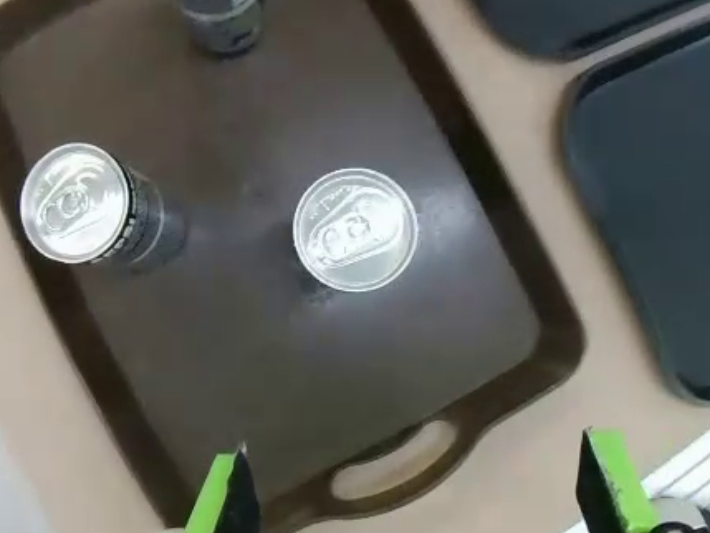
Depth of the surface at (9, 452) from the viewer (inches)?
13.7 in
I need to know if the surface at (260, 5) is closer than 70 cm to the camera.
yes
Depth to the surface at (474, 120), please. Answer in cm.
35.6 cm
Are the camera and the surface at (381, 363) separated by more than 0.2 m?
yes
